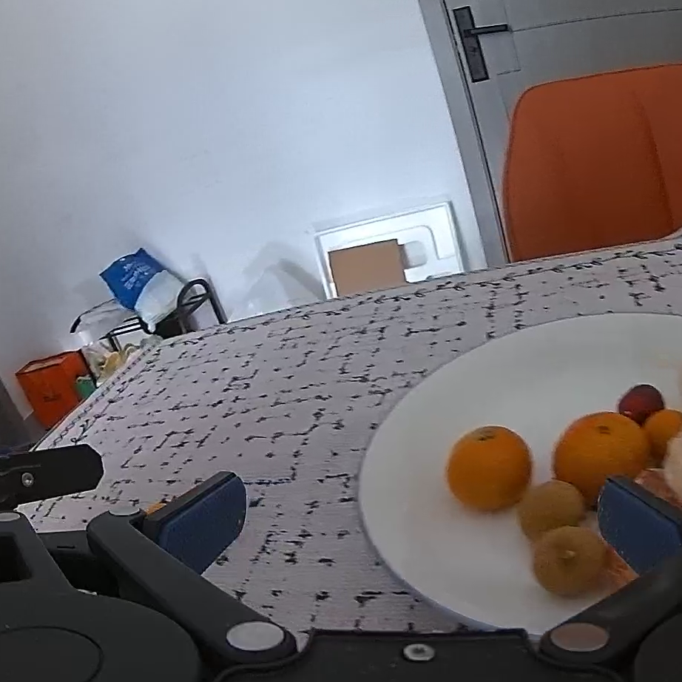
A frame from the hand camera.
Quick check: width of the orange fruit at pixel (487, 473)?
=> About 1.5 inches
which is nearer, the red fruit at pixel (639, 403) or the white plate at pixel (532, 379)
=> The red fruit
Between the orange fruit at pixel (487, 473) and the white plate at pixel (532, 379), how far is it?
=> About 3.2 inches
